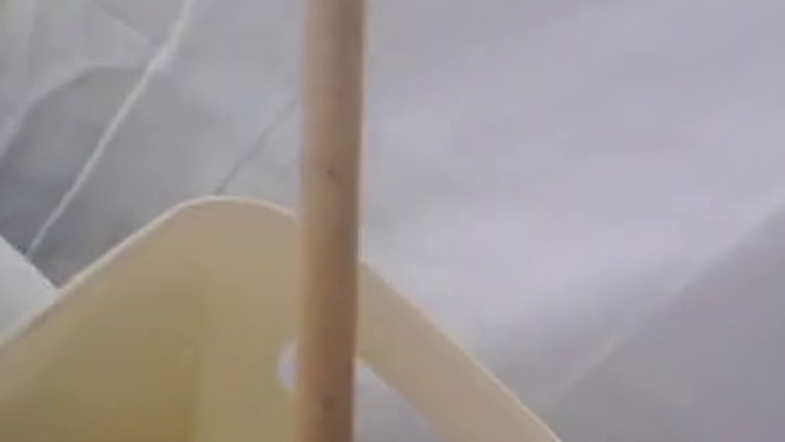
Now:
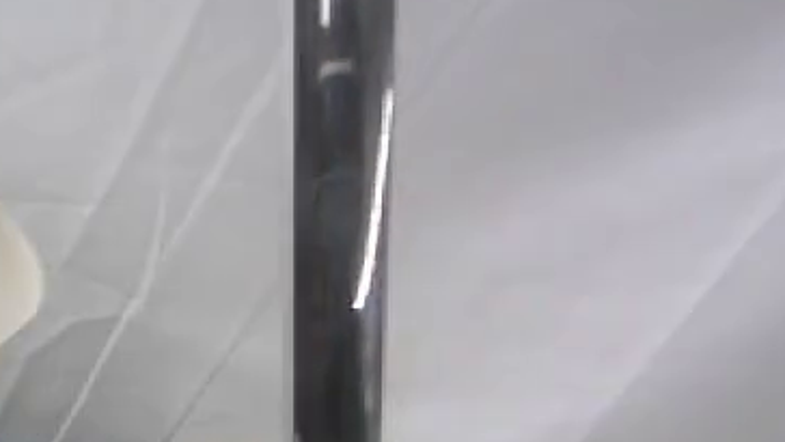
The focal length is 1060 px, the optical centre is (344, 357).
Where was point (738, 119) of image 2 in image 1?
out of view
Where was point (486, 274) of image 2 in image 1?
[591, 60]
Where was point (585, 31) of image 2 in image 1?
out of view
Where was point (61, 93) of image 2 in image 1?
out of view
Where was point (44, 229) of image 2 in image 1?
out of view
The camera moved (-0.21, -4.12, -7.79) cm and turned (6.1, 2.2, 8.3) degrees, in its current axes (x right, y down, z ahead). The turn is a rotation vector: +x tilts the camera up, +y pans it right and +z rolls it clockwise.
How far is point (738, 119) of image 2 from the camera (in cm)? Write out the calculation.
Same point in image 1: out of view, so can't triangulate
Estimated depth ≈ 44.0 cm
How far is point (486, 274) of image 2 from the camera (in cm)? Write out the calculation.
Same point in image 1: (591, 60)
Lens distortion: small
Without the rotation = (591, 60) rotated by (-6.1, -2.2, -8.3) degrees = (507, 152)
Disparity in y = 152 − 274 = -122 px
Pixels from centre = 152 − 357 = -205 px
Depth = (focal length × move down − pixels from centre × move ahead) / disparity = (1060 × (-4.12) − (-205) × (-7.79)) / (-122) = (-4367.2 − 1596.95) / (-122) = -5964.15 / (-122) = 48.9 cm
